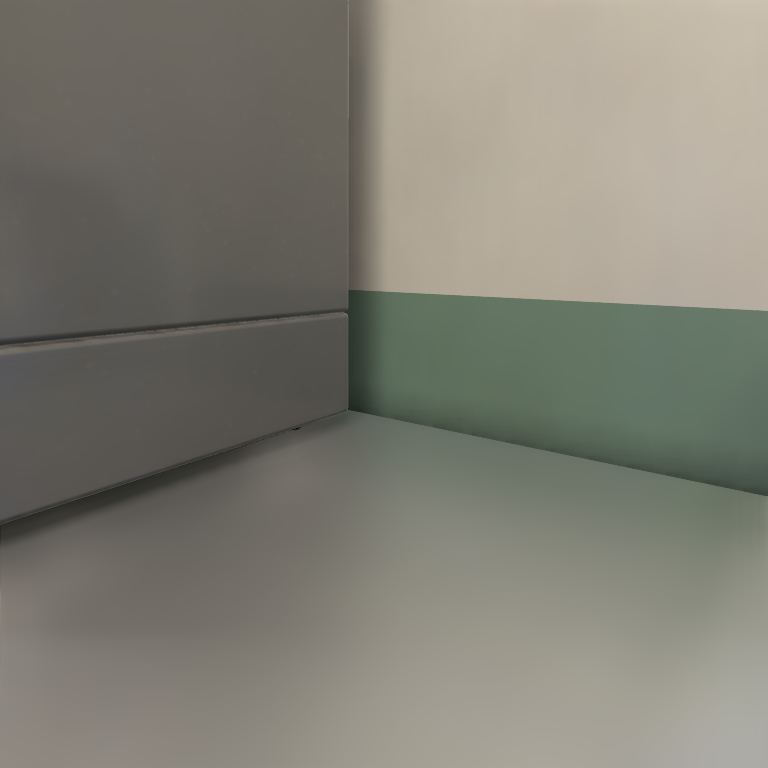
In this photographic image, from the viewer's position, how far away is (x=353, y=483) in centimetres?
47.2

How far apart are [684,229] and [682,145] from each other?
0.227 ft

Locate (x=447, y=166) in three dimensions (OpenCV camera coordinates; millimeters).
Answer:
(68, -233, 595)

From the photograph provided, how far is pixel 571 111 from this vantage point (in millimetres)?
514

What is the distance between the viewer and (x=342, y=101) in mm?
559

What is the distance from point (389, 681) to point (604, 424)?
1.234 ft

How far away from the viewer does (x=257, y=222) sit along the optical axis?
49.1 centimetres

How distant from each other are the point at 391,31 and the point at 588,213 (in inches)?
11.94

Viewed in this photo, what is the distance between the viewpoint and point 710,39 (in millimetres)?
445

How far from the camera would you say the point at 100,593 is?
1.023ft

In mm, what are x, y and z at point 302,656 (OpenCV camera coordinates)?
(-39, 130, 264)

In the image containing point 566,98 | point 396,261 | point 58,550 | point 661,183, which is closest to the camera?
point 58,550

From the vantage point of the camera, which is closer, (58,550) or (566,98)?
(58,550)

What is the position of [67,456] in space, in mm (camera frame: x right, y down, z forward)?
(-219, 50, 383)

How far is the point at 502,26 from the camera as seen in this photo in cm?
53.7

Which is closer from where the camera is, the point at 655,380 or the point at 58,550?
the point at 58,550

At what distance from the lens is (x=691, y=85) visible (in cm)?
45.8

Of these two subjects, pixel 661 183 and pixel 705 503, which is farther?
pixel 661 183

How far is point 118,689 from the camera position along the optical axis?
242 mm

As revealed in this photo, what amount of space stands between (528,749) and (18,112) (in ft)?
1.399

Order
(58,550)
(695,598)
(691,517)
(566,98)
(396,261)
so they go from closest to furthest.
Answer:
(695,598)
(58,550)
(691,517)
(566,98)
(396,261)

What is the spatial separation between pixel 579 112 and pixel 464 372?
10.93 inches

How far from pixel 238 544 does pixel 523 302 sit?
0.368m
